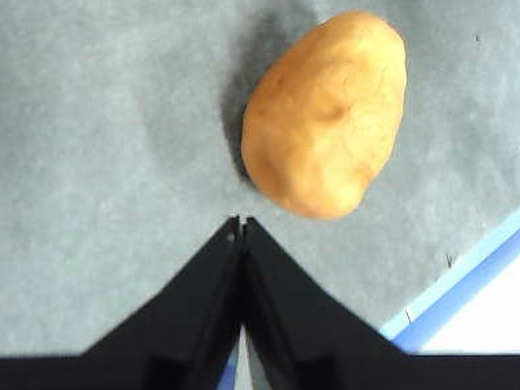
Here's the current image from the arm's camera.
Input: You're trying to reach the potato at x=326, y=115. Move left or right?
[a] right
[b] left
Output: [a] right
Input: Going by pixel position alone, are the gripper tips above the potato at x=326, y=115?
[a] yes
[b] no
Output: [b] no
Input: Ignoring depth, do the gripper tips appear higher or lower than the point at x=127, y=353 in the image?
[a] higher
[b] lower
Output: [a] higher
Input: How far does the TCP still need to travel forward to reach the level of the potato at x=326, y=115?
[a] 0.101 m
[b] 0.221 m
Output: [a] 0.101 m
